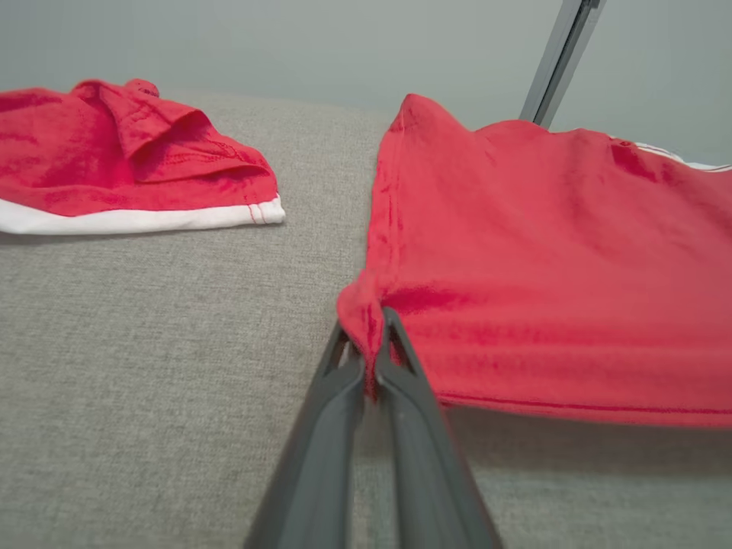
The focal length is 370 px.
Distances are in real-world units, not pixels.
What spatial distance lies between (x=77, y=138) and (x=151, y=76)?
0.529 metres

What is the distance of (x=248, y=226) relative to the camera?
0.201 metres

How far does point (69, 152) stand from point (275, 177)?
10.6cm

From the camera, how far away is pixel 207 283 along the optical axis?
0.561 feet

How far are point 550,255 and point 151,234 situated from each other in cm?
21.1

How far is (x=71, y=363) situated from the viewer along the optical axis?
5.49 inches

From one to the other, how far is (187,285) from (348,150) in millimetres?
164

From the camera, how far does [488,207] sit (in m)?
0.228

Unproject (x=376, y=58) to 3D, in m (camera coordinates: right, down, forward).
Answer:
(0.017, -0.348, 0.609)

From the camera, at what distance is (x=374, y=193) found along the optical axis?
231 mm

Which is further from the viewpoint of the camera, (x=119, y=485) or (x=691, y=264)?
(x=691, y=264)

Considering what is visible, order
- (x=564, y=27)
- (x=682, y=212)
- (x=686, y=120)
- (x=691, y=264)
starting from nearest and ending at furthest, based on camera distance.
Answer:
(x=691, y=264)
(x=682, y=212)
(x=564, y=27)
(x=686, y=120)

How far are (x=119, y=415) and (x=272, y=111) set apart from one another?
280mm

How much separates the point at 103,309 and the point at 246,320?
0.197 ft

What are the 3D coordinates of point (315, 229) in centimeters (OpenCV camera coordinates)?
(-2.7, -2.4, 20.5)

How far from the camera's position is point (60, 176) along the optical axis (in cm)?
19.4

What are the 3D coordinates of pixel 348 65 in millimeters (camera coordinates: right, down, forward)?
(-28, -340, 615)

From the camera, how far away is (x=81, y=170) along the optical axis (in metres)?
0.200

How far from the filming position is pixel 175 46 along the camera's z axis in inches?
23.47

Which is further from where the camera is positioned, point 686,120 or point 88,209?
point 686,120

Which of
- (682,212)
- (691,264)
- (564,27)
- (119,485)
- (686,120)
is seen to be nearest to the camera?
(119,485)

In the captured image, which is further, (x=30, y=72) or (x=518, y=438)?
(x=30, y=72)

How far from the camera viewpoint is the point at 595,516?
0.121 metres
